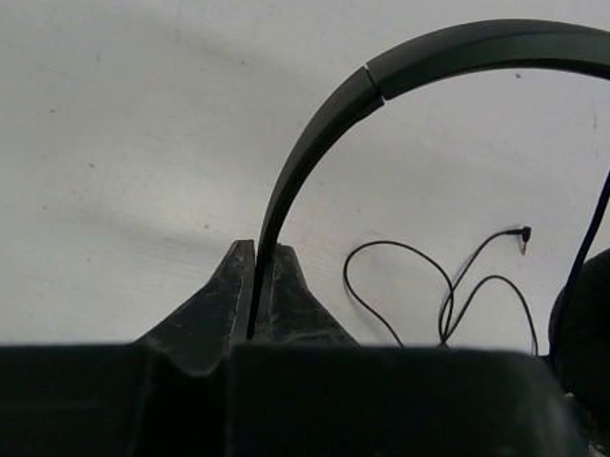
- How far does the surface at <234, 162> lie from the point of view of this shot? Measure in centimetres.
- About 41.9 cm
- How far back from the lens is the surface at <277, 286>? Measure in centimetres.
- About 10.8 cm
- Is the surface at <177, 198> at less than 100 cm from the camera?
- Yes
